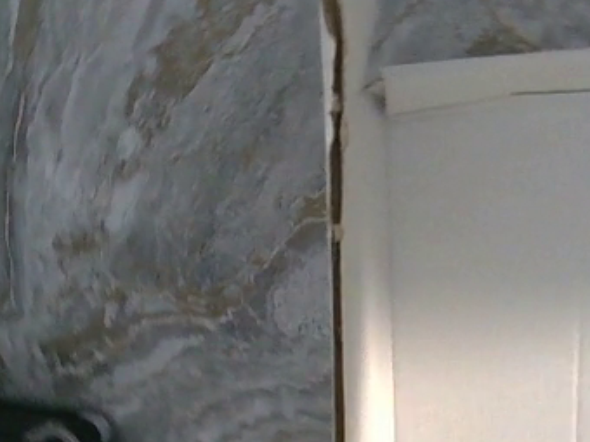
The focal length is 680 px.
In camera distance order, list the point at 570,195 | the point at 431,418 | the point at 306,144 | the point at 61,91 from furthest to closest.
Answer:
the point at 61,91 > the point at 306,144 > the point at 431,418 > the point at 570,195

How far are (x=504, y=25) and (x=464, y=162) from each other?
0.053 metres

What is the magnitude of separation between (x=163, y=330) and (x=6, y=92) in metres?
0.150

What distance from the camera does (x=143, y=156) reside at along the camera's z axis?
1.115 feet

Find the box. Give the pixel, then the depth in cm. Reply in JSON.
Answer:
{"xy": [568, 321], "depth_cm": 25.0}

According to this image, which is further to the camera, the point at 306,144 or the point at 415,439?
the point at 306,144

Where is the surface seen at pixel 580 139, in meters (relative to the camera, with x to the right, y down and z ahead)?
(0.104, -0.030, 0.243)

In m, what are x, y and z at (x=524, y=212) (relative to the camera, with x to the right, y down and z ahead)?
(0.086, -0.003, 0.251)

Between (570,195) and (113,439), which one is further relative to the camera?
(113,439)

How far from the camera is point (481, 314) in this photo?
0.259 m

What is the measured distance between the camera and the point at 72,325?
1.258ft

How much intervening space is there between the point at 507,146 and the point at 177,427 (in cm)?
23.0

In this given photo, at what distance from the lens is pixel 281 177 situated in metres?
0.309

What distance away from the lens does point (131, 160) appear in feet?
1.126

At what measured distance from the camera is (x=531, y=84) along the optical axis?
9.54 inches

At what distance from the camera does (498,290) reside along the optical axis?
257 mm

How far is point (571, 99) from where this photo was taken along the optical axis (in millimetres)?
243

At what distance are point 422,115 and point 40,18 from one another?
20.5cm
